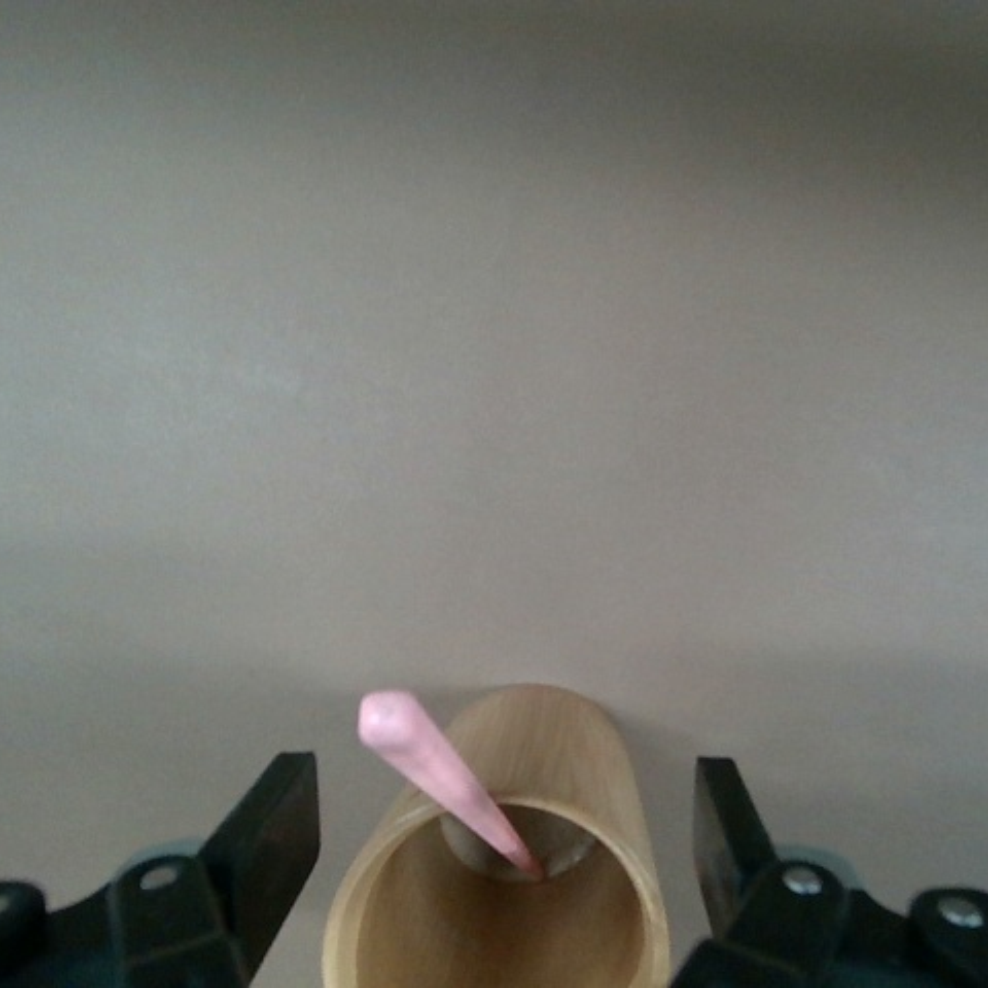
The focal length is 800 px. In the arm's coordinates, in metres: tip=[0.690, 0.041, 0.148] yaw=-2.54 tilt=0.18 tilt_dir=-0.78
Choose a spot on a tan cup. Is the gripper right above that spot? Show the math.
Tan cup: pixel (429, 910)
Spot straight below the gripper: (547, 672)
Error right in the picture ≈ -0.034 m
Error up in the picture ≈ -0.064 m
Picture right, in the arm's axes = (cos(yaw), sin(yaw)) = (cos(-2.54), sin(-2.54)) = (-0.824, -0.566)
Picture up, in the arm's axes = (-sin(yaw), cos(yaw)) = (0.566, -0.824)
Move = error right × picture right + error up × picture up = -0.034 × (-0.824, -0.566) + (-0.064) × (0.566, -0.824) = (-0.008, 0.072) m
New position = tip + move = (0.690, 0.041) + (-0.008, 0.072) = (0.682, 0.113) m
Length of the move = √((-0.008)² + 0.072²) = 0.072 m
Lined up (within 0.02 m)? 0.072 ≥ 0.02, so no
